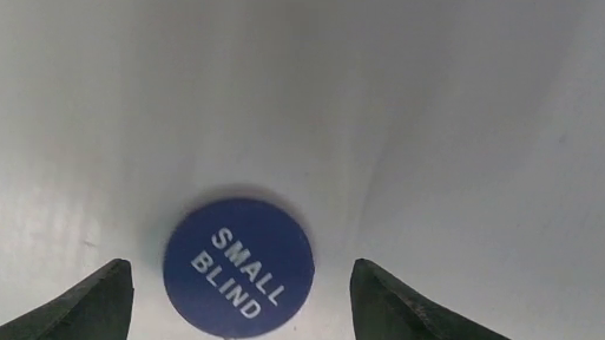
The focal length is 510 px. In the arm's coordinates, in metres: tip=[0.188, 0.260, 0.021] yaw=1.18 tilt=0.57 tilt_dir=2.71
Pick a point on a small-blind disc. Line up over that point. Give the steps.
Small-blind disc: pixel (238, 256)
Where the gripper would land: (241, 256)
Gap right in the picture ≈ 0.000 m
Gap up in the picture ≈ 0.000 m
Picture right, in the arm's axes = (cos(yaw), sin(yaw)) = (cos(1.18), sin(1.18)) = (0.381, 0.925)
Picture up, in the arm's axes = (-sin(yaw), cos(yaw)) = (-0.925, 0.381)
Move = gap right * picture right + gap up * picture up = 0.000 * (0.381, 0.925) + 0.000 * (-0.925, 0.381) = (0.000, 0.000) m
Goal = tip + move = (0.188, 0.260) + (0.000, 0.000) = (0.188, 0.260) m
Length of the move = sqrt(0.000^2 + 0.000^2) = 0.000 m
Lined up already (within 0.02 m)? 0.000 < 0.02, so yes
